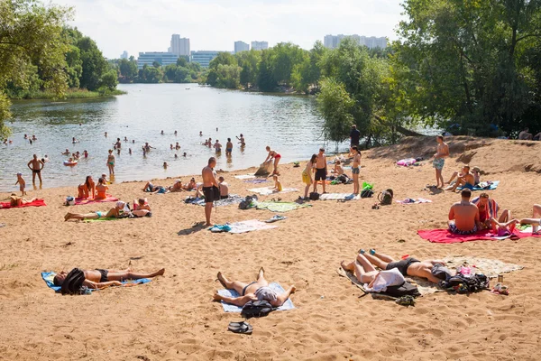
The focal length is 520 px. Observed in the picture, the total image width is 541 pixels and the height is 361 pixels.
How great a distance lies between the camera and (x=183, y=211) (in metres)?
16.1

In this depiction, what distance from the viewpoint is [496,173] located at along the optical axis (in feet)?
57.9

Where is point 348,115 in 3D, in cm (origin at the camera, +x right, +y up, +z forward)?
(482, 404, 3206)

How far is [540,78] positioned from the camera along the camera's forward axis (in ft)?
87.0

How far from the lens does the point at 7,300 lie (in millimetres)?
8109

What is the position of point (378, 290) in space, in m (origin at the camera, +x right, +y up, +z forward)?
(1.66, -1.69, 7.98)

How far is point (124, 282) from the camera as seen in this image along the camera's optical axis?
9.35m

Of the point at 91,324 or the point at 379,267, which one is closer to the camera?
the point at 91,324

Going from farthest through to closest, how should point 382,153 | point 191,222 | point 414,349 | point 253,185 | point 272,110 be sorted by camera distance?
point 272,110
point 382,153
point 253,185
point 191,222
point 414,349

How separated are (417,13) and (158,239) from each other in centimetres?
2151

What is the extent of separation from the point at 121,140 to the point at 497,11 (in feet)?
93.5

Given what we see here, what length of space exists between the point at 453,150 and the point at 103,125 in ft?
124

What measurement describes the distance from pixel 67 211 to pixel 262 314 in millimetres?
11440

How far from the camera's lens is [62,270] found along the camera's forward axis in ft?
33.3

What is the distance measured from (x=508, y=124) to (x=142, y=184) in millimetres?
18367

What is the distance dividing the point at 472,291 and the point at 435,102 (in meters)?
22.1

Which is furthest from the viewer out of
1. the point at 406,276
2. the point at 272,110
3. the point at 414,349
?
the point at 272,110

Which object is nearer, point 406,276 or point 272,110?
point 406,276

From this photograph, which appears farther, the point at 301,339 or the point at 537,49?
the point at 537,49

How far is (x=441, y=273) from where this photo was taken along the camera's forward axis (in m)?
8.10

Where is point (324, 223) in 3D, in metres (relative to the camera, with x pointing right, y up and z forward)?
(1.36, -1.09, 13.14)

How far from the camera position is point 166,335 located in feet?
22.2

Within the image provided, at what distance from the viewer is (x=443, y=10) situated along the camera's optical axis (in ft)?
87.6
